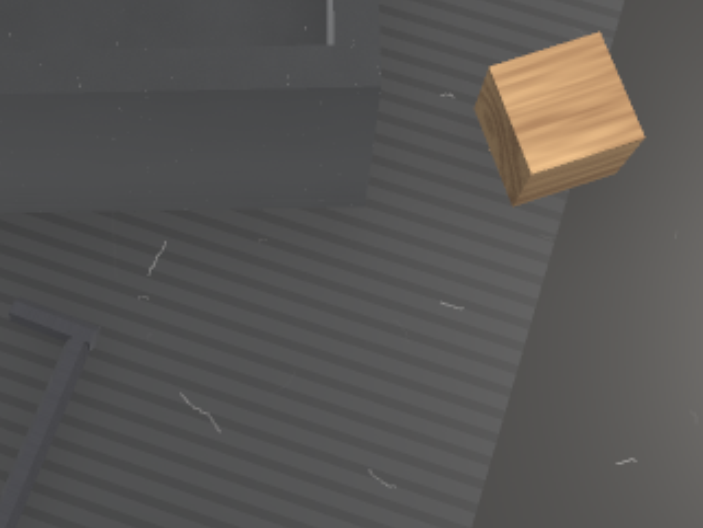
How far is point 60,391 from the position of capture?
408 millimetres

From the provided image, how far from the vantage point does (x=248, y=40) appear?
1.459 feet

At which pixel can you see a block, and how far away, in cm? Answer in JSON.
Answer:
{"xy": [557, 119], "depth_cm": 40.1}

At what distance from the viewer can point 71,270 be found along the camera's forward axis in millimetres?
426

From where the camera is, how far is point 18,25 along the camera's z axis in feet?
1.456
